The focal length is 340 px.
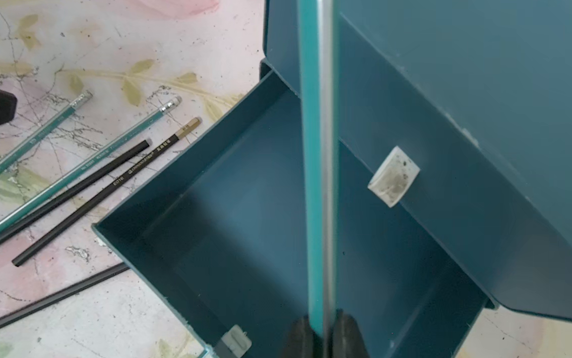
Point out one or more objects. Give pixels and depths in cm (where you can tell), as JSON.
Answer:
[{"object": "top drawer", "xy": [464, 196], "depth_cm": 13.6}, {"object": "teal-and-silver pencil", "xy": [317, 140]}]

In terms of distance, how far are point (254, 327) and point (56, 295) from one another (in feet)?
0.559

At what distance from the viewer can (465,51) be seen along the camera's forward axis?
0.128m

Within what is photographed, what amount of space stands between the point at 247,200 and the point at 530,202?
179 millimetres

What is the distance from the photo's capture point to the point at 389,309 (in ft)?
0.804

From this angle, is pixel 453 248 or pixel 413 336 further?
pixel 413 336

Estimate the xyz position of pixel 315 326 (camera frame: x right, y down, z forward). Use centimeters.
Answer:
(0.8, 3.5, 9.1)

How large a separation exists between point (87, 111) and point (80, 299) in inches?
6.09

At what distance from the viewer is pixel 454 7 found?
13.3cm

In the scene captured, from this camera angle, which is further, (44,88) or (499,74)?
(44,88)

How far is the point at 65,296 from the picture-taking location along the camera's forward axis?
29.8cm

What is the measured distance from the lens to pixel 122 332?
29.9cm

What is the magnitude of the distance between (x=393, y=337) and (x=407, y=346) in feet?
0.045

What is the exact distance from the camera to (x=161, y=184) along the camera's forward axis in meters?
0.210

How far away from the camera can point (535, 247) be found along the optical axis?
12.4cm

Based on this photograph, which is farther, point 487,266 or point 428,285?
point 428,285

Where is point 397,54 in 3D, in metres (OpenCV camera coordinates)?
(0.043, -0.045, 0.123)

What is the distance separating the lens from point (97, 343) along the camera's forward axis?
29.6cm
